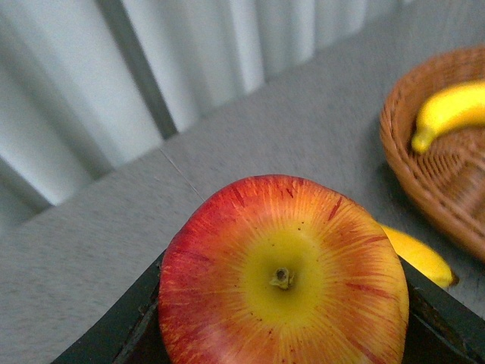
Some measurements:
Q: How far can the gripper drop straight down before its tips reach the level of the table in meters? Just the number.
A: 0.155
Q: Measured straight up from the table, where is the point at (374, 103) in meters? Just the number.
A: 0.000
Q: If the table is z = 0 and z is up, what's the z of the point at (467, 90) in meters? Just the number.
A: 0.051
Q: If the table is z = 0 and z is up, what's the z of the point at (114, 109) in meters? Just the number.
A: 0.066
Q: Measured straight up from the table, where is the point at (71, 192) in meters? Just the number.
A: 0.000
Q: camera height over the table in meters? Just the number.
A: 0.245
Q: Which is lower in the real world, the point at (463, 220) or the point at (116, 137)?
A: point at (116, 137)
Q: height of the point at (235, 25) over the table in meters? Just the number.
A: 0.089
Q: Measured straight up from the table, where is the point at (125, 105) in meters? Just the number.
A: 0.067
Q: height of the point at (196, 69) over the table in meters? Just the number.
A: 0.060
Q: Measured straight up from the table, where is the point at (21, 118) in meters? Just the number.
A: 0.103
